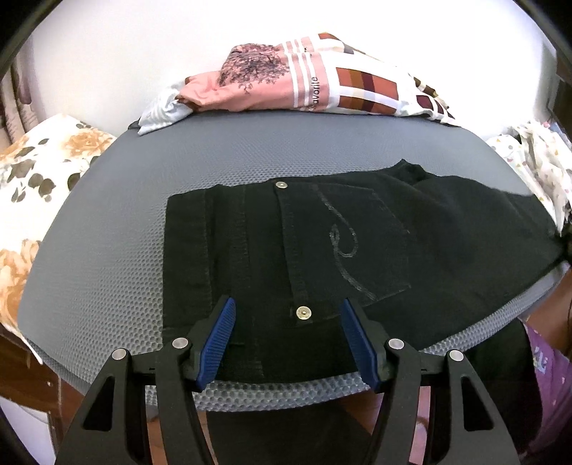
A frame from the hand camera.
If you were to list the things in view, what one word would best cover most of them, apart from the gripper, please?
Fabric

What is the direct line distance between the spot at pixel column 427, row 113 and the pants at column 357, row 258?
~618 mm

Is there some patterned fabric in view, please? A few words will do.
Yes, there is.

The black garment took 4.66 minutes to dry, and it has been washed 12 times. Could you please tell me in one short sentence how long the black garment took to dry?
The black garment took 4.66 minutes to dry.

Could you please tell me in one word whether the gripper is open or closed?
Open

